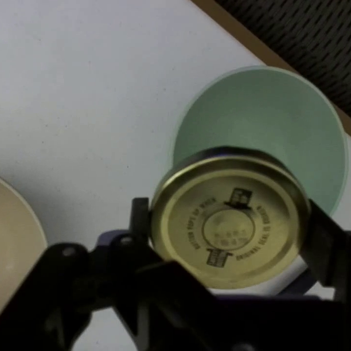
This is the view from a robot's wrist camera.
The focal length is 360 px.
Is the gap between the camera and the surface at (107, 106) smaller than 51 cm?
Yes
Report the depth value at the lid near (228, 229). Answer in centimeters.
14.8 cm
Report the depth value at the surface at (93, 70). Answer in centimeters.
32.0 cm
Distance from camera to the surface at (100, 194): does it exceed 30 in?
No
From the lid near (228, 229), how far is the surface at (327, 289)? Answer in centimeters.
28.5 cm
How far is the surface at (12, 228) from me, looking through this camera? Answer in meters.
0.295 m
